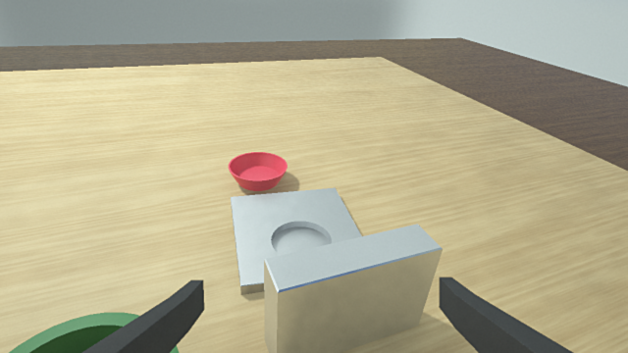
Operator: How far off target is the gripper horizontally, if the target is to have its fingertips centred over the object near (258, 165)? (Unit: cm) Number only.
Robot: 21.9
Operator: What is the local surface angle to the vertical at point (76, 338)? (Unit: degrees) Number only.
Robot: 0
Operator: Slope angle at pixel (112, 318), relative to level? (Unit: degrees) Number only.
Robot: 0
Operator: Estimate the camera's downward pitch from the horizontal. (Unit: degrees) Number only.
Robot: 31
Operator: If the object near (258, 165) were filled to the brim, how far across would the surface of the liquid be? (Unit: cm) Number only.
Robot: 5.5
